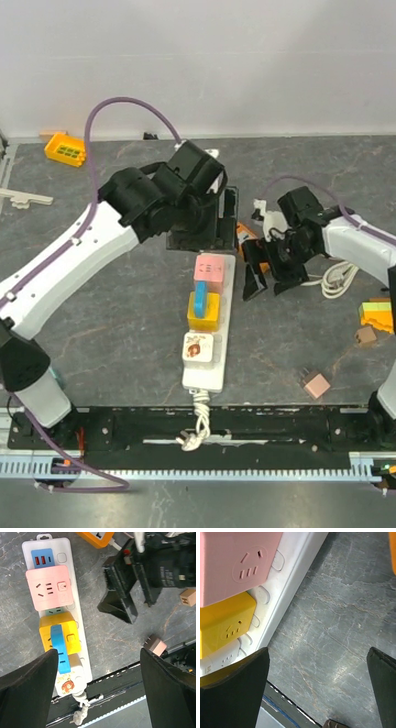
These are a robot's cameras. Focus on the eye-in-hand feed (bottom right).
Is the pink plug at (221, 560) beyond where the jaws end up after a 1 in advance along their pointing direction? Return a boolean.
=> False
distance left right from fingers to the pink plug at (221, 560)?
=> 2.1 in left
